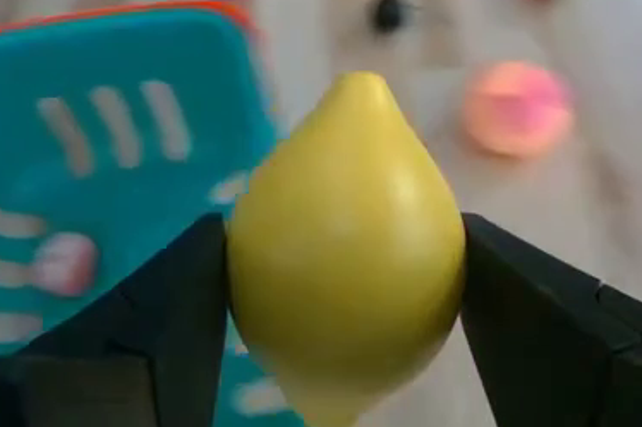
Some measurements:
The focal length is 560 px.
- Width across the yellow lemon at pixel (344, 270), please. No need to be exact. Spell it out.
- four centimetres
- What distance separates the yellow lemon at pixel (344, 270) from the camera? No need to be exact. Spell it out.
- nine centimetres
